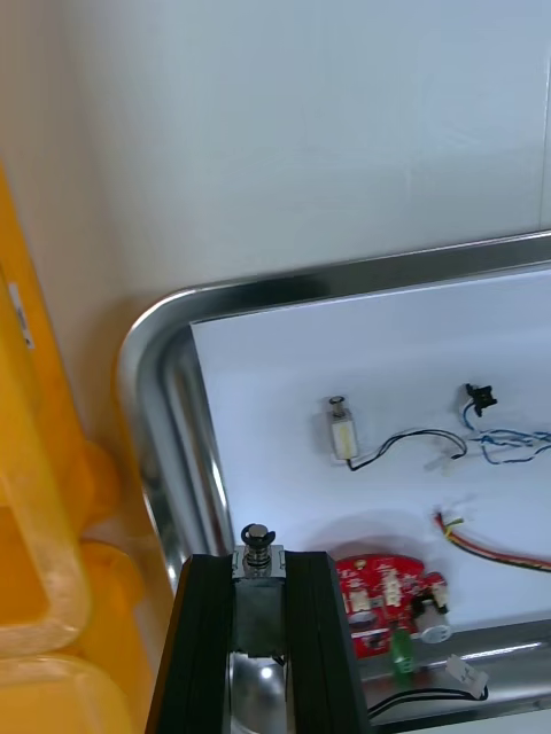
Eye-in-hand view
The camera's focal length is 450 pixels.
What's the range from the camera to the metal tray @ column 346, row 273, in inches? 6.2 in
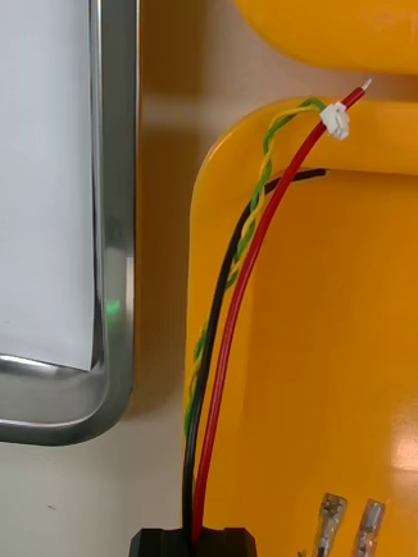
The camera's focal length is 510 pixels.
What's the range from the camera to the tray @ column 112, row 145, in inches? 6.0 in
